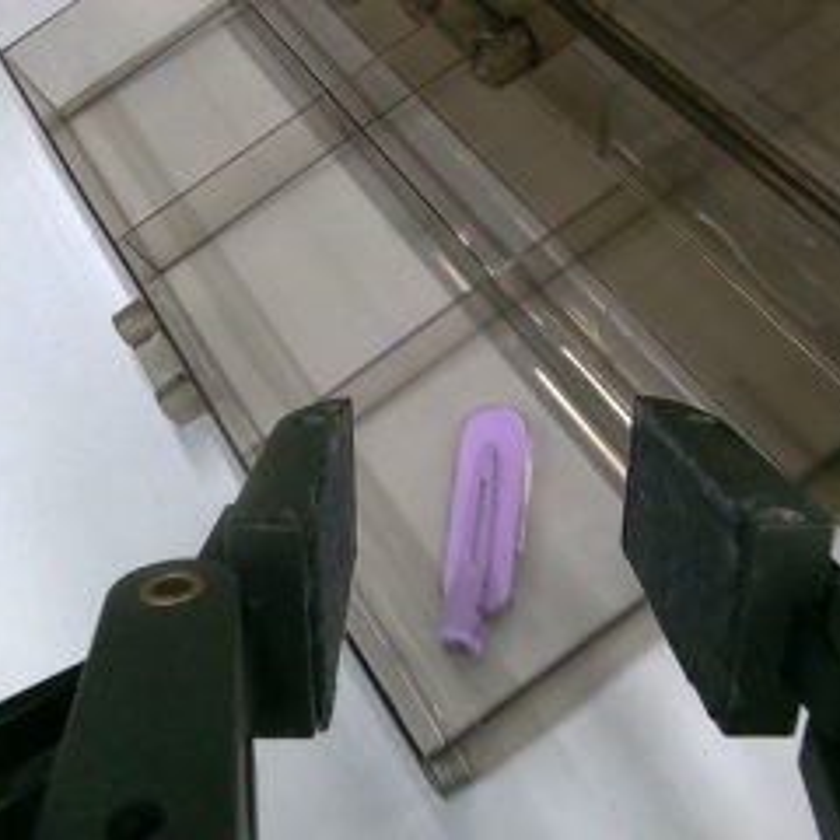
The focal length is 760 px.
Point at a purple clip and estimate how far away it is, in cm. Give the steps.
Pixel: (488, 498)
Edge pixels: (468, 651), (503, 409)
Apparent span = √((503 - 468)² + (651 - 409)²) = 245 px
Real span ≈ 5.3 cm
Depth = focal length × real span / apparent span = 760 × 5.3 / 245 = 16.4 cm
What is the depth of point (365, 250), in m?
0.196
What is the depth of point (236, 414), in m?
0.183
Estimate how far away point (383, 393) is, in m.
0.180
